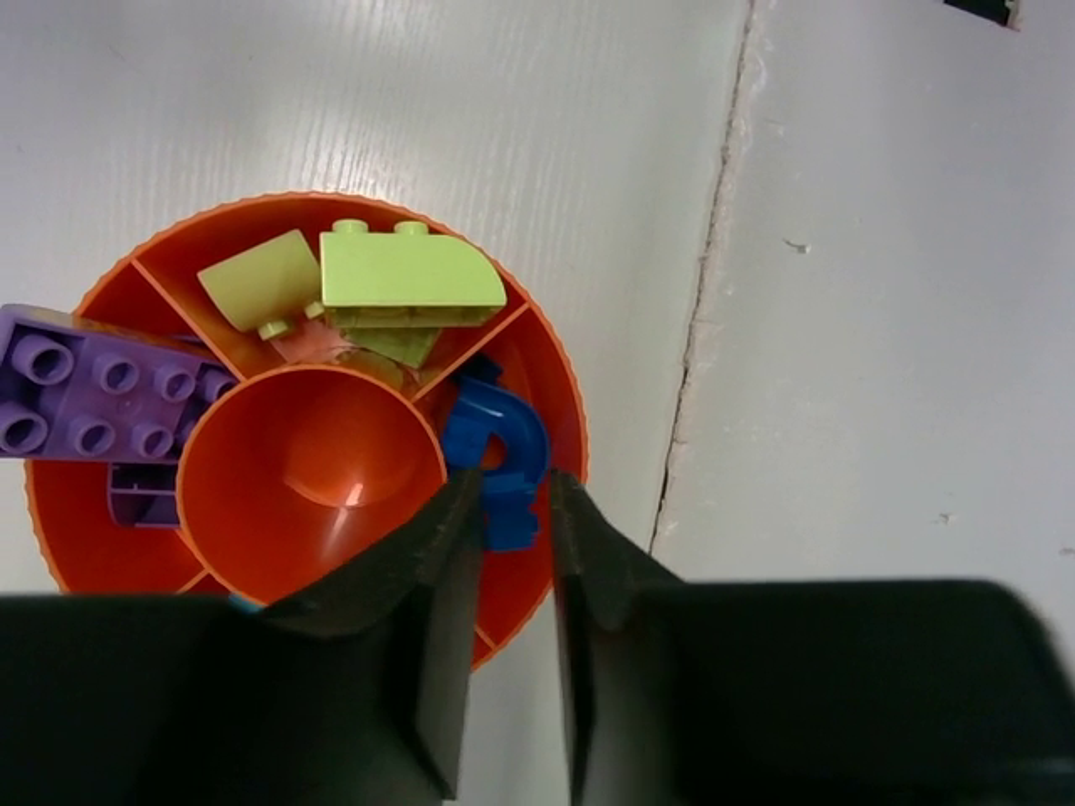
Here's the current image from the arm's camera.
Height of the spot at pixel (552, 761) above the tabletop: 0.0 cm
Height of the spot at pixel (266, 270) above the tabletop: 7.2 cm
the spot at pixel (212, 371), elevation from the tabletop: 8.2 cm
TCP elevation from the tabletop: 13.1 cm
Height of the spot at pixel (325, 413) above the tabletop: 3.3 cm
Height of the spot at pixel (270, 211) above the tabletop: 8.6 cm
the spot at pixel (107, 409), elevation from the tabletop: 10.3 cm
